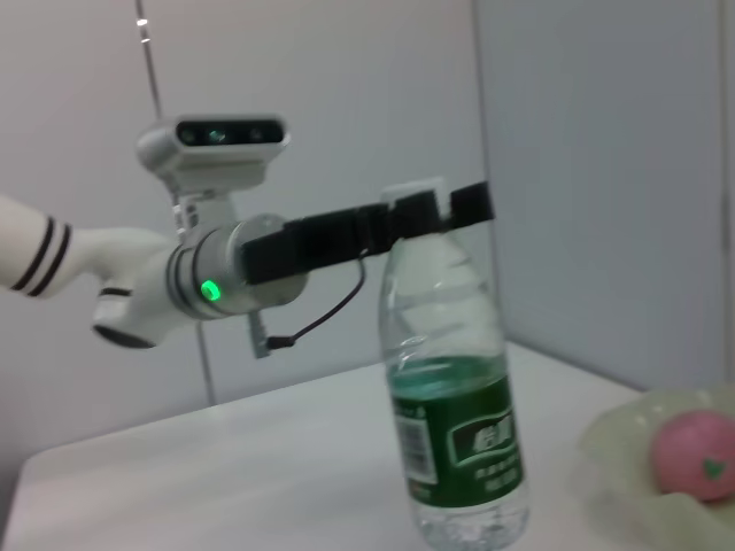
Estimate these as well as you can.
So how far is the pink peach at [689, 454] from the bottle at [456, 403] in centimeters? Leave out the unit.
Answer: 23.2
The pink peach at [689, 454] or the bottle at [456, 403], which one's closer?
Answer: bottle
What's the range from the camera to the surface at [716, 233] in centimeters? Leave out the unit.
Answer: 59.7
In three-dimensional space, how far apart are the surface at [86, 409] and the surface at [310, 184] in centimeters? Leave out the unit.
Answer: 36.9
how far between the surface at [681, 356] and the surface at [716, 233]
I need it in centimeters. Leave out the unit.
Answer: 13.1
Please tell me whether the surface at [310, 184] or the surface at [681, 356] is farther from the camera.
Answer: surface at [310, 184]
Compute the depth of the surface at [457, 79] in camera coordinates. I need it in centimeters. Leave out the unit.
Answer: 90.4
